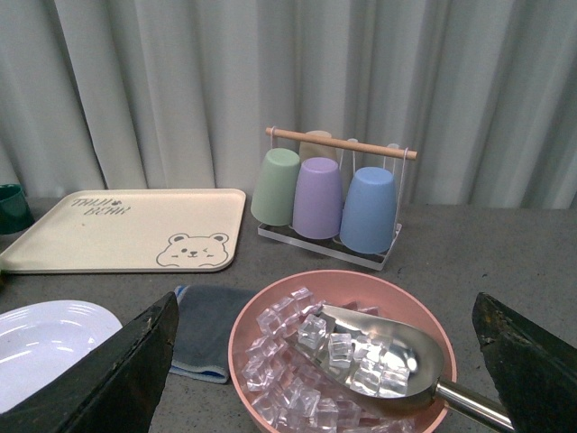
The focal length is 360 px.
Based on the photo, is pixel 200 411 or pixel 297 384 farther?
pixel 200 411

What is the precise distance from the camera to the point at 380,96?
0.686 meters

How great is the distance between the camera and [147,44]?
1.966 feet

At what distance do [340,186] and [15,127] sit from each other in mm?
666

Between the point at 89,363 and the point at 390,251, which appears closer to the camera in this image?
the point at 89,363

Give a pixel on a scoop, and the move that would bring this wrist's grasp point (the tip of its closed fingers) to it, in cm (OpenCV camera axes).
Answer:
(343,353), offset (4.2, 10.0, 23.2)

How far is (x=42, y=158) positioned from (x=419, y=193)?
80.5 centimetres

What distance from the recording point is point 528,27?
60.4 cm

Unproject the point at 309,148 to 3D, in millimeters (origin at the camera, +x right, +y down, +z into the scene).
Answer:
(35, -122, 605)

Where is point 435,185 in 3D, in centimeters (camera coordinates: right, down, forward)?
(31.3, -7.6, 76.2)

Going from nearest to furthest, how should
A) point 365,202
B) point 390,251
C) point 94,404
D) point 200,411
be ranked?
point 94,404 < point 200,411 < point 365,202 < point 390,251

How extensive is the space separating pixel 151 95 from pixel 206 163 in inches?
6.43

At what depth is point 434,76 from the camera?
66.2cm

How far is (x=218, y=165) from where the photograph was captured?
0.749 meters

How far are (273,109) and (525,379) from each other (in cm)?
64.6

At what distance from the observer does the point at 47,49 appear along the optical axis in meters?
0.621

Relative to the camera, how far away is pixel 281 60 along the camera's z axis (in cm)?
63.4

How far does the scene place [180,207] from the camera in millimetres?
732
